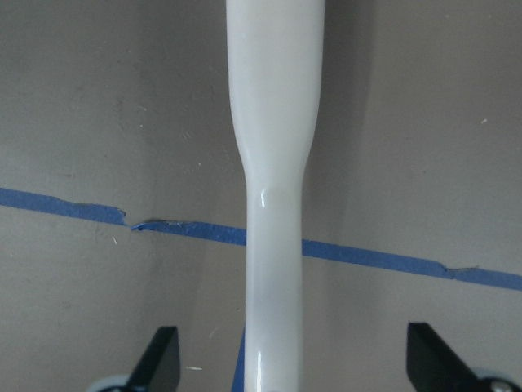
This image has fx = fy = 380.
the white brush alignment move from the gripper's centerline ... Left by 1 cm, then up by 12 cm.
